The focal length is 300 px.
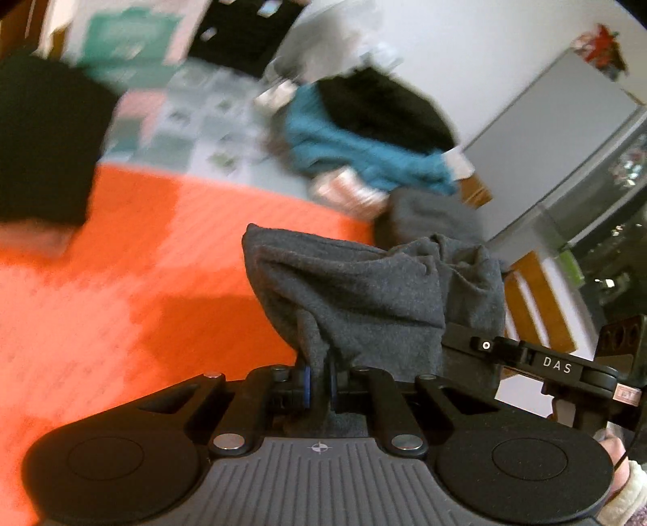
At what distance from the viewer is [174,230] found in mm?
338

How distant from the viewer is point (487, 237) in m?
1.162

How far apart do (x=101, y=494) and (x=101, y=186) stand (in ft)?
1.300

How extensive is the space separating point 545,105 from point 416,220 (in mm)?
1179

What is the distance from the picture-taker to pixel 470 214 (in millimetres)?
507

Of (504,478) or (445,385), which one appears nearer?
(504,478)

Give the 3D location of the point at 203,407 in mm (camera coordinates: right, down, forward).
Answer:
(-32, 34, 74)

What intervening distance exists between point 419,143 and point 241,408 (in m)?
0.551

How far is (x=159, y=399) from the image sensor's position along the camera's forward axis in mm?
74

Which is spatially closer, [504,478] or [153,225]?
[504,478]

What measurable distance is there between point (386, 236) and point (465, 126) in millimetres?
1103

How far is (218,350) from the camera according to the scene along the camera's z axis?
29.5cm

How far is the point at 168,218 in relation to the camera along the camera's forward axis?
0.341 metres

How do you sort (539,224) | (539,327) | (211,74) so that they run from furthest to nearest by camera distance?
(539,224) > (539,327) > (211,74)

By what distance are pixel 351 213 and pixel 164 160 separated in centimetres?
34.6

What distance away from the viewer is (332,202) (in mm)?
541

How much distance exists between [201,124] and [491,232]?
1.173 meters

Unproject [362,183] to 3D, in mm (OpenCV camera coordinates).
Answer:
(76, -172, 507)

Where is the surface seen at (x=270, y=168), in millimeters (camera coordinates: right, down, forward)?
(-87, -203, 509)

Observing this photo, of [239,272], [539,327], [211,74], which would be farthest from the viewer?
[539,327]

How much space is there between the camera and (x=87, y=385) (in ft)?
0.656

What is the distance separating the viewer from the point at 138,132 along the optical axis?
1.109ft

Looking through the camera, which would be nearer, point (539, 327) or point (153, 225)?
point (153, 225)
